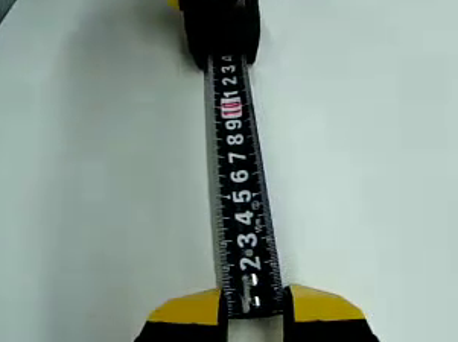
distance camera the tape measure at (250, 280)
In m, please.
0.115 metres
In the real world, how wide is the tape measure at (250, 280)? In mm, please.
23 millimetres
